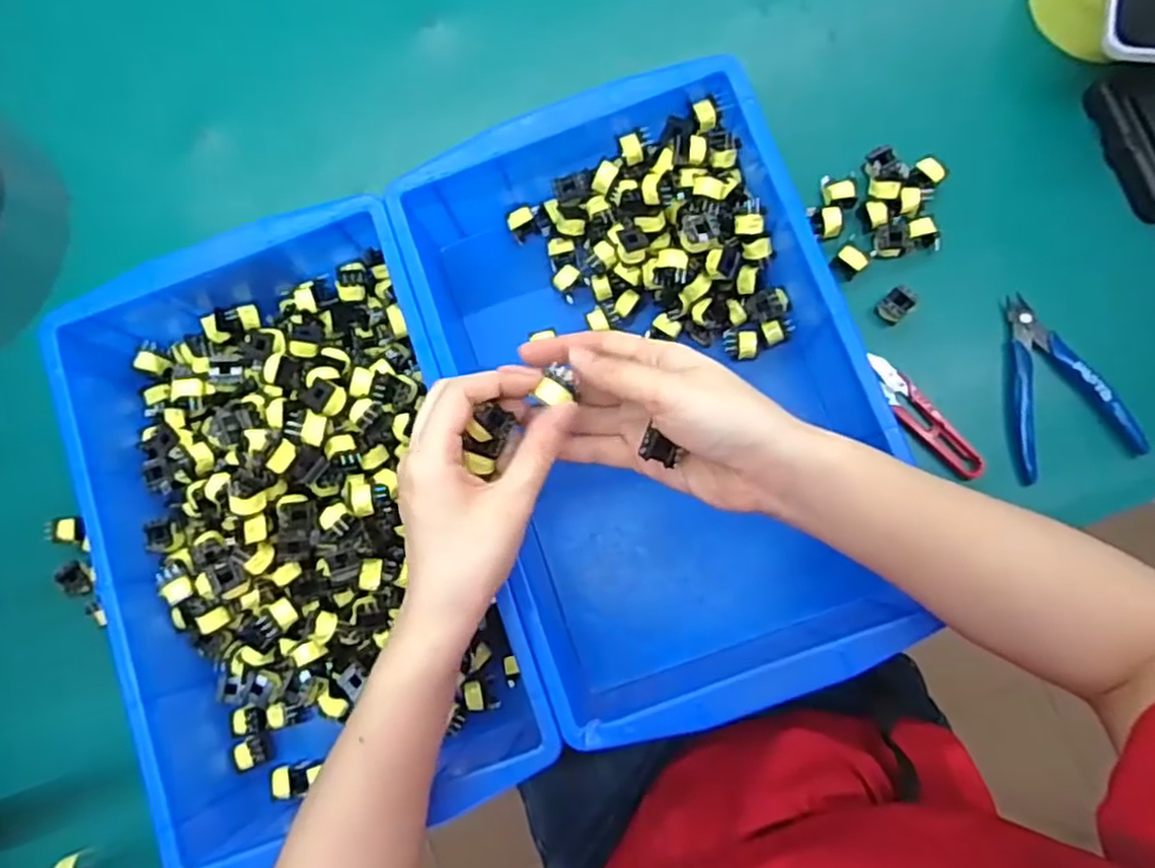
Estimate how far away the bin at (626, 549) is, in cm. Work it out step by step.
Edges: (570, 98), (772, 705)
Real size across the line of sight ~ 40.9 cm
Size in pixels = sqrt((772 - 570)**2 + (705 - 98)**2) = 640 px
Focal length ~ 730 px
Depth = focal length * real size / size in pixels = 730 * 40.9 / 640 = 46.7 cm
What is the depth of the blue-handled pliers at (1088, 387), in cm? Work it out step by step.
Edges: (1022, 296), (1022, 484)
Real size across the line of sight ~ 12.3 cm
Size in pixels = 484 - 296 = 188 px
Depth = focal length * real size / size in pixels = 730 * 12.3 / 188 = 47.8 cm
